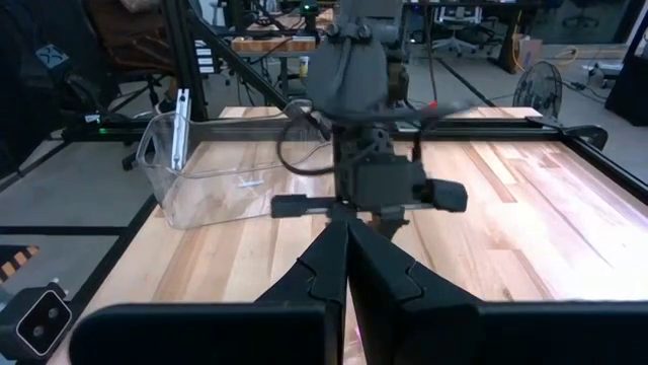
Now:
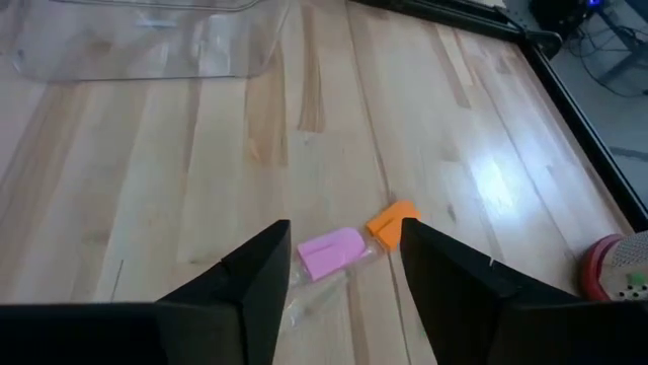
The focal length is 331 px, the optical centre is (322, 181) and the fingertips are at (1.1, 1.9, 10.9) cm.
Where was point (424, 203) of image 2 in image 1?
[477, 287]
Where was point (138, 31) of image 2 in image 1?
[240, 191]
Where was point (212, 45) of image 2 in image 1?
[288, 193]
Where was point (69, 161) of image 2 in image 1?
[193, 275]
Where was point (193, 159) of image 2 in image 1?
[273, 269]
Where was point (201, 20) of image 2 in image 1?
[281, 176]
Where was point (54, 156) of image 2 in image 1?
[185, 273]
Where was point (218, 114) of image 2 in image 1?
[292, 237]
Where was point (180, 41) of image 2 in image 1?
[267, 192]
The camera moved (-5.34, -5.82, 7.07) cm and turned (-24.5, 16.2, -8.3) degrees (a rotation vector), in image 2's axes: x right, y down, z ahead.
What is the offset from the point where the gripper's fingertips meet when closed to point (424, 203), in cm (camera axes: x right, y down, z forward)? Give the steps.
In image 1: (477, 287)
Lens distortion: small
Without the rotation = (477, 287) rotated by (24.5, -16.2, 8.3) degrees = (364, 151)
Shift in x = 364 - 424 = -60 px
Pixels from centre = 364 - 322 = 42 px
Depth = (focal length × move right - pixels from centre × move ahead) / shift = (331 × (-5.34) - 42 × 7.07) / (-60) = (-1767.54 - 296.94) / (-60) = -2064.48 / (-60) = 34.4 cm
Right of the camera = (x - centre x) × depth / focal length = (424 - 322) × 34.4 / 331 = 10.6 cm
Down from the camera = (y - centre y) × depth / focal length = (203 - 181) × 34.4 / 331 = 2.3 cm
From the fingertips = (right, down, depth) - fingertips = (10.6, 2.3, 34.4) - (1.1, 1.9, 10.9) = (9.5, 0.4, 23.5) cm
Is that point where the fingertips would close? no
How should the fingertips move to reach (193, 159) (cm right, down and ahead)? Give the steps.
In image 1: (273, 269)
Lens distortion: small
Without the rotation = (273, 269) rotated by (24.5, -16.2, 8.3) degrees = (168, 110)
Shift in y = 110 - 159 = -49 px
Pixels from centre = 110 - 181 = -71 px
Depth = (focal length × move down - pixels from centre × move ahead) / shift = (331 × (-5.82) - (-71) × 7.07) / (-49) = (-1926.42 - (-501.97)) / (-49) = -1424.45 / (-49) = 29.1 cm
Right of the camera = (x - centre x) × depth / focal length = (193 - 322) × 29.1 / 331 = -11.3 cm
Down from the camera = (y - centre y) × depth / focal length = (159 - 181) × 29.1 / 331 = -1.9 cm
From the fingertips = (right, down, depth) - fingertips = (-11.3, -1.9, 29.1) - (1.1, 1.9, 10.9) = (-12.4, -3.8, 18.2) cm
Is that point where the fingertips would close? no
